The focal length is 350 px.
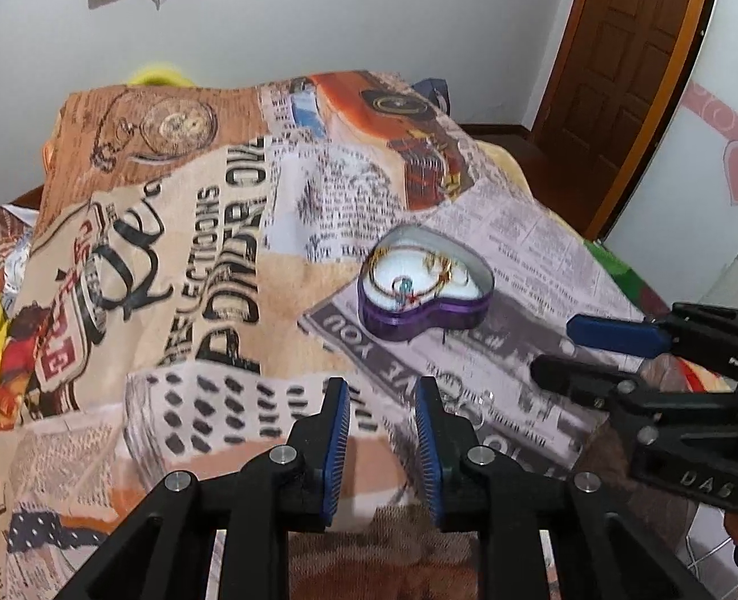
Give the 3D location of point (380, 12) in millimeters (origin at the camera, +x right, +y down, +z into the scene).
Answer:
(30, -1194, 1096)

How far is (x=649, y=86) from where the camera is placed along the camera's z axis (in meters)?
1.065

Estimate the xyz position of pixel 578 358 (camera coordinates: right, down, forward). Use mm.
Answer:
(162, 45, 235)

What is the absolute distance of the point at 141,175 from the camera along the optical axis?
37.7 cm

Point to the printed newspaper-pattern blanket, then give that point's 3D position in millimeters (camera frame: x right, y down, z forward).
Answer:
(200, 251), at (-144, -41, 273)

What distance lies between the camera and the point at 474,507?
65 millimetres

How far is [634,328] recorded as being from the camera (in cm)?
13.7

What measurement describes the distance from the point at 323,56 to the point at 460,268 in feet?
4.436

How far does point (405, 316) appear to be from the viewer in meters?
0.236

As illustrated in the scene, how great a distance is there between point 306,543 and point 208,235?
0.258 meters

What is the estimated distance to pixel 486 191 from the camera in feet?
1.284

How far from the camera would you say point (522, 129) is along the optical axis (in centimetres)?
197.2

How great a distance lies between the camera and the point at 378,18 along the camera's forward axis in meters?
1.116

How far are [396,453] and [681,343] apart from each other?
0.162m

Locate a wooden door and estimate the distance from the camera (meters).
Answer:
(630,46), 1.047 meters

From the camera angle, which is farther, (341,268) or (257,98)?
(257,98)

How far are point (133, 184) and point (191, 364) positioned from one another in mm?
341

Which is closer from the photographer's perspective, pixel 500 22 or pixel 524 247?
pixel 524 247

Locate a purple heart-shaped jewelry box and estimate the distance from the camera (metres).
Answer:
(424, 290), 0.259 metres

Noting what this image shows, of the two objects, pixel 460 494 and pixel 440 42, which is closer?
pixel 460 494
